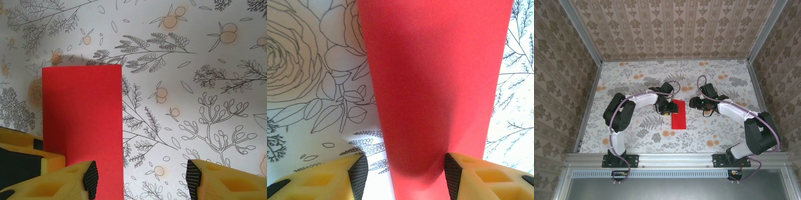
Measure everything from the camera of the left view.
Input: Given the surface at (x=215, y=129) and the paper at pixel (x=81, y=114), return the one closer to the camera.
Output: the surface at (x=215, y=129)
Input: Given the surface at (x=235, y=20) and the surface at (x=121, y=14), return the one closer to the camera.
Output: the surface at (x=235, y=20)
Input: Given the surface at (x=246, y=111) and the surface at (x=133, y=129), return the one closer to the camera.
Output: the surface at (x=246, y=111)
Input: Given the surface at (x=36, y=143) and the surface at (x=255, y=189), return the one closer to the camera.
Output: the surface at (x=255, y=189)
Input: how far is the paper at pixel (x=81, y=114) from the surface at (x=133, y=129) in real life
Output: 5.5 centimetres
